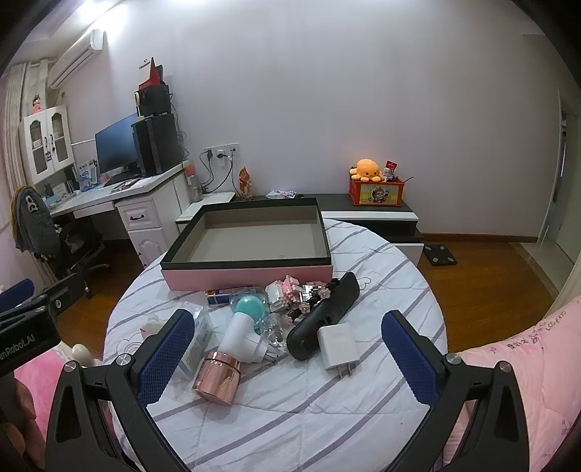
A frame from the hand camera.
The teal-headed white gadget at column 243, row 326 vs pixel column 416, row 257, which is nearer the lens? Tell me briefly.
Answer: Looks like the teal-headed white gadget at column 243, row 326.
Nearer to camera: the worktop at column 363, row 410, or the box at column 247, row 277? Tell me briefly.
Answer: Going with the worktop.
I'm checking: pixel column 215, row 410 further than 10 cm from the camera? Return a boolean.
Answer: True
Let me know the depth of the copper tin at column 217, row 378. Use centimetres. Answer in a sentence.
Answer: That's 19.8 cm.
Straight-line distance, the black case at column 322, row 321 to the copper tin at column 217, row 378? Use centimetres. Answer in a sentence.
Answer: It comes to 14.4 cm.
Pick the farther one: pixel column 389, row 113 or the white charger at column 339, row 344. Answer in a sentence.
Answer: Pixel column 389, row 113 sits farther back.
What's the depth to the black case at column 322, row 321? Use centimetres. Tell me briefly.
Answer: Roughly 26.9 cm from the viewpoint.
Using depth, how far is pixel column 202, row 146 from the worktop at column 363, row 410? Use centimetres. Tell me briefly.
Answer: Looks like 162.6 cm.
